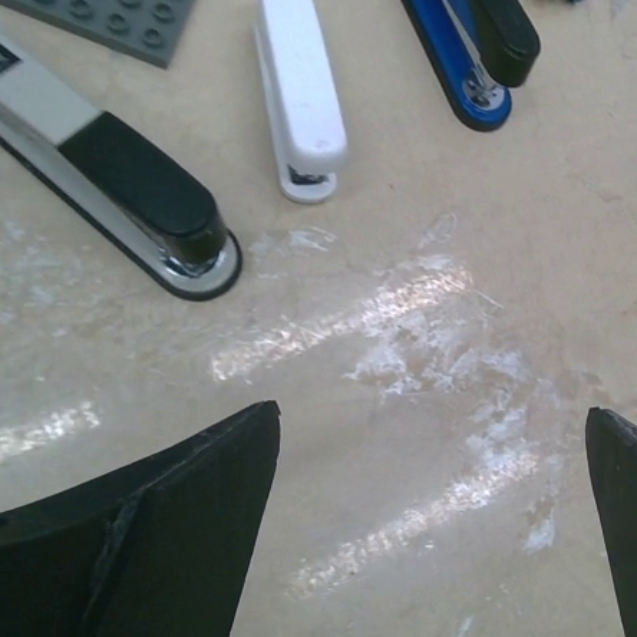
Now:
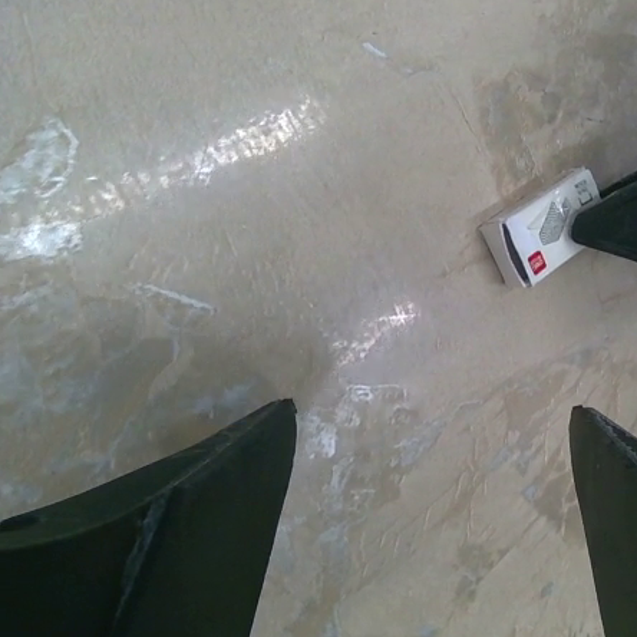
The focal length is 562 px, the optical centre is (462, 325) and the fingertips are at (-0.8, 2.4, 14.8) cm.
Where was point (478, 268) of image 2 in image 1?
out of view
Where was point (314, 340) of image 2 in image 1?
[552, 336]
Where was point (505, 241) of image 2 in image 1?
out of view
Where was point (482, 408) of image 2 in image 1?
out of view
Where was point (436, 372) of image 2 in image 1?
[620, 371]
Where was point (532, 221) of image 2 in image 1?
out of view
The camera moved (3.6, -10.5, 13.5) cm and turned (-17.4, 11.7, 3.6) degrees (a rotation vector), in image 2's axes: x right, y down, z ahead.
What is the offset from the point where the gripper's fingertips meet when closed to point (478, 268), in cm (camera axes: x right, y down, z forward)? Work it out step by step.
Same point in image 1: out of view, so can't triangulate
Estimated depth ≈ 24.0 cm
Right of the camera = (x − centre x) × depth ÷ focal length = (478 − 462) × 24.0 ÷ 562 = 0.7 cm
Down from the camera = (y − centre y) × depth ÷ focal length = (268 − 325) × 24.0 ÷ 562 = -2.4 cm
Offset = (right, down, depth) − fingertips = (0.7, -2.4, 24.0) − (-0.8, 2.4, 14.8) = (1.5, -4.8, 9.2) cm
If I closed now, would that point be between the fingertips? no
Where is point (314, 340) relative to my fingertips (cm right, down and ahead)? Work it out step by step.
Same point in image 1: (552, 336)
Lens distortion: small
With the camera's turn undone = (552, 336) rotated by (17.4, -11.7, -3.6) degrees = (432, 159)
Shift in y = 159 − 340 = -181 px
Pixels from centre = 159 − 325 = -166 px
Depth = (focal length × move down − pixels from centre × move ahead) ÷ shift = (562 × (-10.5) − (-166) × 13.5) ÷ (-181) = (-5901 − (-2241)) ÷ (-181) = -3660 ÷ (-181) = 20.2 cm
Right of the camera = (x − centre x) × depth ÷ focal length = (314 − 462) × 20.2 ÷ 562 = -5.3 cm
Down from the camera = (y − centre y) × depth ÷ focal length = (340 − 325) × 20.2 ÷ 562 = 0.5 cm
Offset = (right, down, depth) − fingertips = (-5.3, 0.5, 20.2) − (-0.8, 2.4, 14.8) = (-4.5, -1.9, 5.4) cm
If I closed now, would that point be between the fingertips? no
